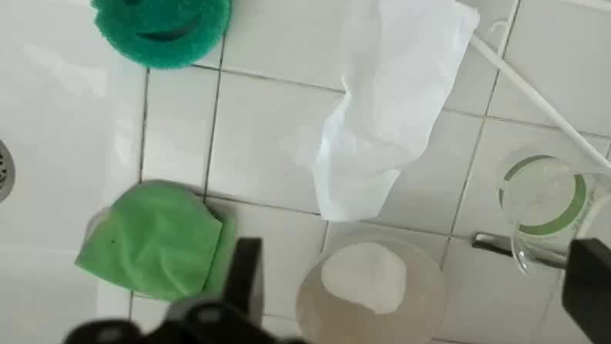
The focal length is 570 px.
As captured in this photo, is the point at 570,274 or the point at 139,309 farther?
the point at 139,309

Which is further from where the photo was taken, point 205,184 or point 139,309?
point 139,309

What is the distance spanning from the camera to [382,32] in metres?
0.45

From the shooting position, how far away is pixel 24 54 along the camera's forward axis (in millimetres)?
616

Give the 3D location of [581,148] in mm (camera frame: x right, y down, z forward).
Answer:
(234, -20, 479)

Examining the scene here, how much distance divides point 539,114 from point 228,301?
0.41m

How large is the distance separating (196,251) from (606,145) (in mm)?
362

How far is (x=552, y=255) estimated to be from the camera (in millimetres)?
506

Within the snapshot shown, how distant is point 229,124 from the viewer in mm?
476

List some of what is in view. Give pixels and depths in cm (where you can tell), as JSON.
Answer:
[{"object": "white hanger", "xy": [539, 98]}, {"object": "white napkin", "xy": [390, 98], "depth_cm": 46.5}]

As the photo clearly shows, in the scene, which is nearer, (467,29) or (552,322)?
(467,29)

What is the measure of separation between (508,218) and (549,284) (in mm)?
108

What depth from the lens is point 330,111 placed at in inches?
18.55

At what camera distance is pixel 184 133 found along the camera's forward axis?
0.48 m

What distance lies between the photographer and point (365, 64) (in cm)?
45.7

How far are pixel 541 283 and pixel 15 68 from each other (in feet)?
1.94

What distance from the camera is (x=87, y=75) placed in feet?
2.02

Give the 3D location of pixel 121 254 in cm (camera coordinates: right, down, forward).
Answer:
(-16.2, 7.3, 49.7)
